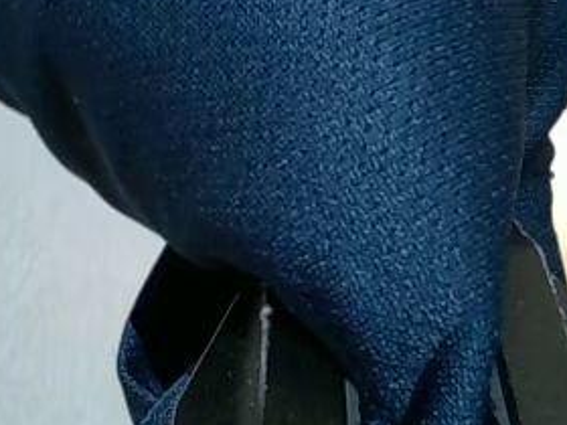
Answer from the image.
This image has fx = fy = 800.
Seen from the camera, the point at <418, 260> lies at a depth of 3.1 inches.
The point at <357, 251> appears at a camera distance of 3.1 inches.
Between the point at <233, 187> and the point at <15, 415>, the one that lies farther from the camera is the point at <15, 415>.
